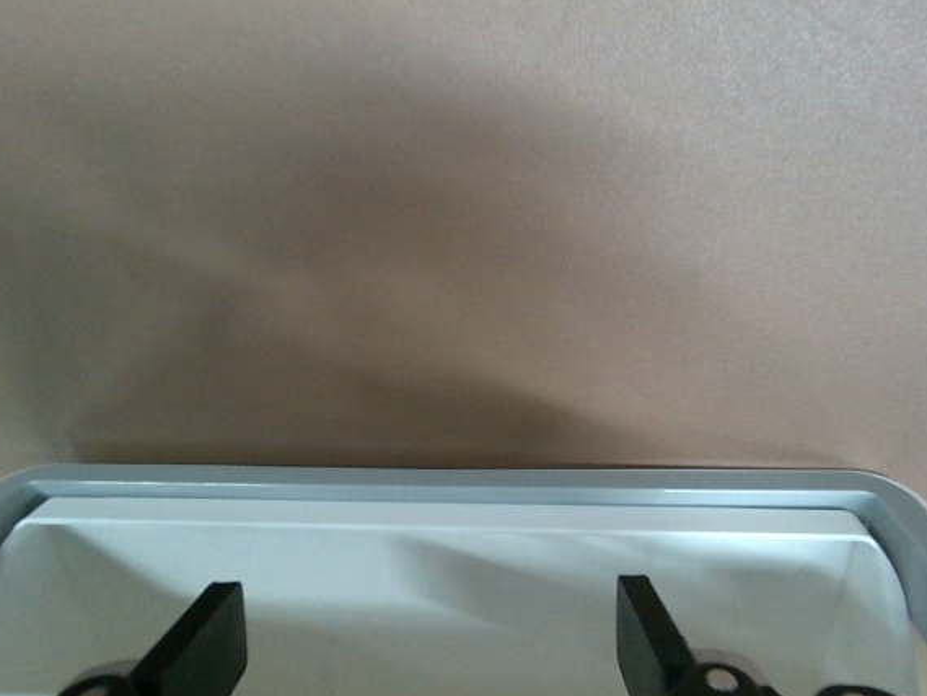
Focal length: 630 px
For the tool to point directly at the drawer at pixel x=437, y=486, does it move up or down in the camera picture?
up
How far forward until the jaws are level with the drawer at pixel x=437, y=486?
about 0.025 m
